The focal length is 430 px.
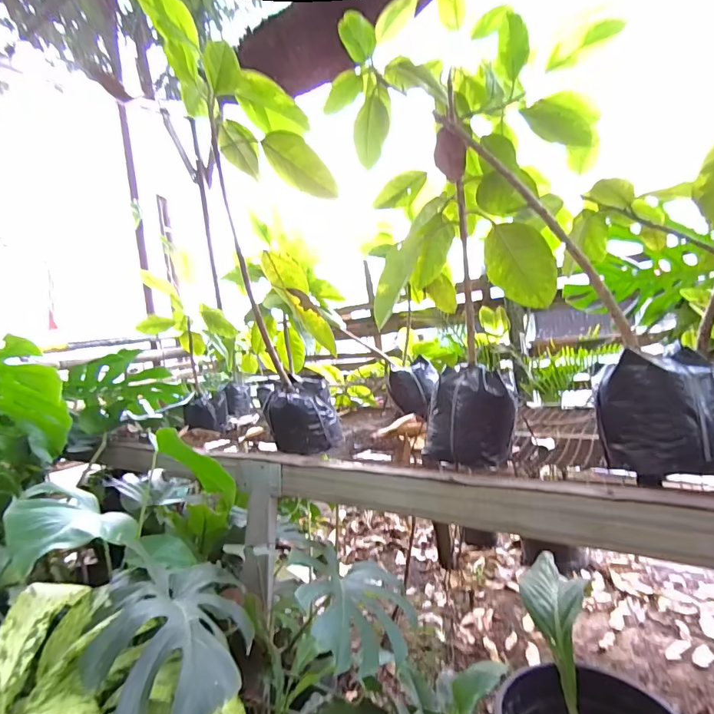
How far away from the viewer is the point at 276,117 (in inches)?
33.53

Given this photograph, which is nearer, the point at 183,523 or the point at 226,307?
the point at 183,523

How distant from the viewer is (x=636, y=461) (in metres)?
0.689

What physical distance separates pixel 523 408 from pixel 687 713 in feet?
2.711

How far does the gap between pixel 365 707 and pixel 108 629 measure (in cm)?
50.8

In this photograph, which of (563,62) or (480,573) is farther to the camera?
(480,573)

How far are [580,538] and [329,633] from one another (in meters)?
0.404

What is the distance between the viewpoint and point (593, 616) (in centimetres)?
143.3

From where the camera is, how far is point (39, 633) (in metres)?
0.625

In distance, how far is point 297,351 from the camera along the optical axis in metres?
1.905

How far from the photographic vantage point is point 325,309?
1.704 metres

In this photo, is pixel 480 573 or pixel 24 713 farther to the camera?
pixel 480 573

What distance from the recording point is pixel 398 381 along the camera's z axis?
1.467m

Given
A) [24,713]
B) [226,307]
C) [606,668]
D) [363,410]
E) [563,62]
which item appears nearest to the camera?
[24,713]

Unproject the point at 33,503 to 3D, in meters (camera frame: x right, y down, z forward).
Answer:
(-0.519, 0.234, 0.669)

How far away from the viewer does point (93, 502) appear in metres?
0.781

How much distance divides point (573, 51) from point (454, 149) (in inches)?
10.02

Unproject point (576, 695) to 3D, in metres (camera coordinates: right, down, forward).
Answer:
(0.442, 0.682, 0.862)

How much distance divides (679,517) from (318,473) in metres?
0.639

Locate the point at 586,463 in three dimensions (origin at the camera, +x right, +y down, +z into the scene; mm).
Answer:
(432, 201, 812)

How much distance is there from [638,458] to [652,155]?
2.020 feet

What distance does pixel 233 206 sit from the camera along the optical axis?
6.020 ft

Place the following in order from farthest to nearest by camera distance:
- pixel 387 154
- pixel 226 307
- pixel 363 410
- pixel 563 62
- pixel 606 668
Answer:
pixel 226 307, pixel 363 410, pixel 387 154, pixel 606 668, pixel 563 62
